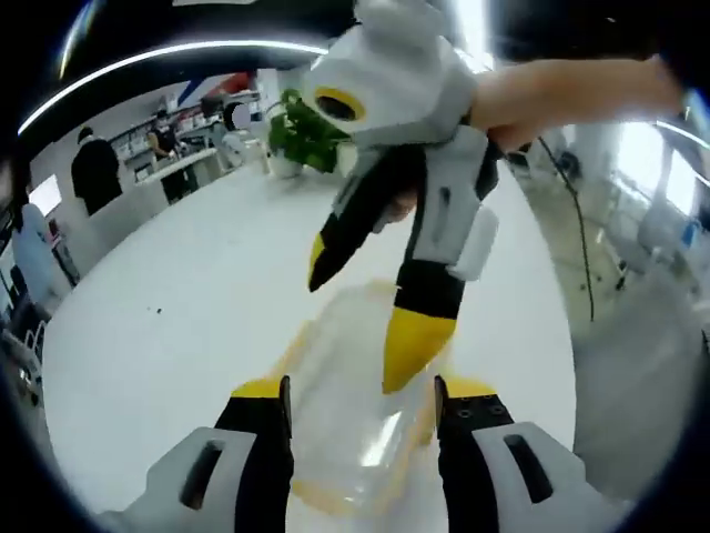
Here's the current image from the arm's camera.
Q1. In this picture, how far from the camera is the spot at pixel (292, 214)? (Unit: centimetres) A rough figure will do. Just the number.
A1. 50

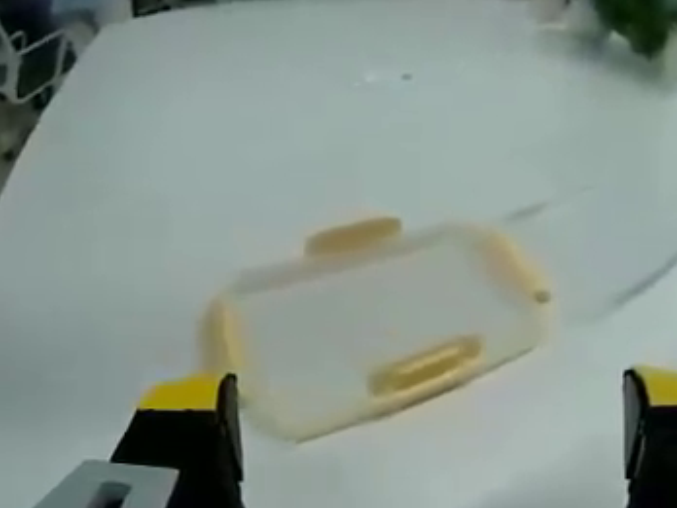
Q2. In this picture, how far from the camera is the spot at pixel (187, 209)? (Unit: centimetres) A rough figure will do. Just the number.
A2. 31

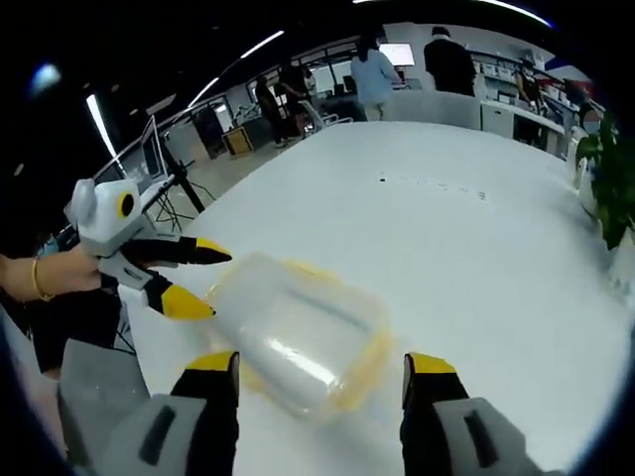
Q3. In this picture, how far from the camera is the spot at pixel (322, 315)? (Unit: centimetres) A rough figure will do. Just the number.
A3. 23

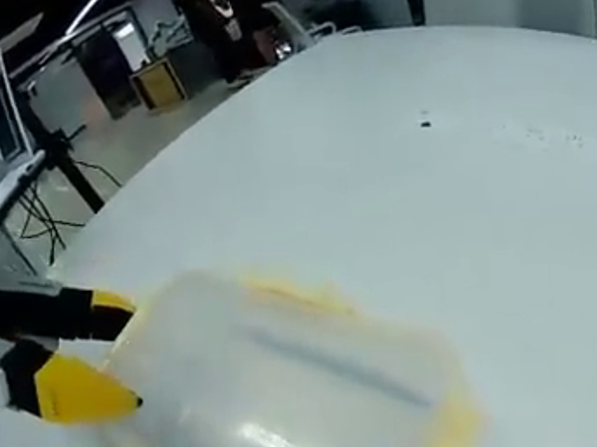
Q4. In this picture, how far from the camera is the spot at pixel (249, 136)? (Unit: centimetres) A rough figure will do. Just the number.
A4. 54

